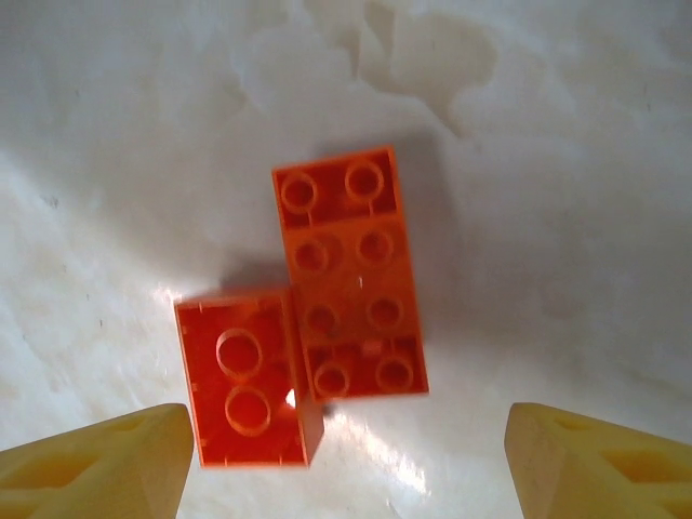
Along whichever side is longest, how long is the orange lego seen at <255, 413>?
Approximately 47 millimeters.

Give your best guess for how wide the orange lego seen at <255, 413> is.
Approximately 32 millimeters.

